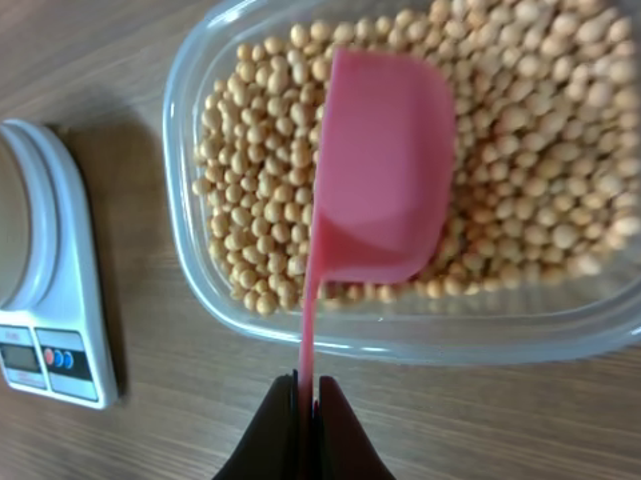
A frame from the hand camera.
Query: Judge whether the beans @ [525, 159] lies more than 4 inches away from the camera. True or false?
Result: true
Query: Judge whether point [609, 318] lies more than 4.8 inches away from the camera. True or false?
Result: false
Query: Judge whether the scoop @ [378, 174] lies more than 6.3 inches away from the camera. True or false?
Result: false
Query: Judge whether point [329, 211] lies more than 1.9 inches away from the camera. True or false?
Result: true
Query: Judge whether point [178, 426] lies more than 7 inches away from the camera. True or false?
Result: true
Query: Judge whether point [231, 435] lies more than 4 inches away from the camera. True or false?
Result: true
